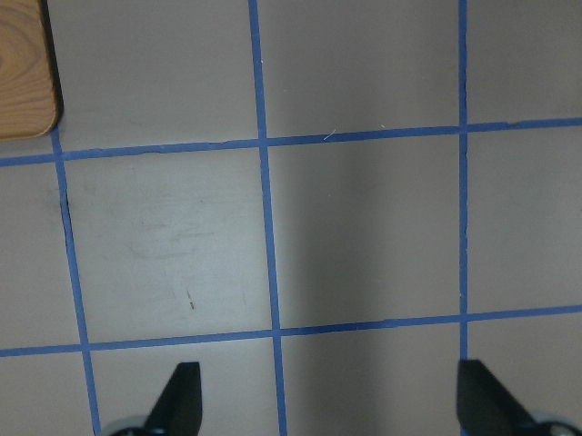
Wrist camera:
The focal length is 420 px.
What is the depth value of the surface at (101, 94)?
48.4 cm
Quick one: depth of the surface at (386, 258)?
52.3 cm
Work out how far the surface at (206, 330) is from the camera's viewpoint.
52.9 cm
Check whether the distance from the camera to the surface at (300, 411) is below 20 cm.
nope
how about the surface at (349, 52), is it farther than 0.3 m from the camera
yep
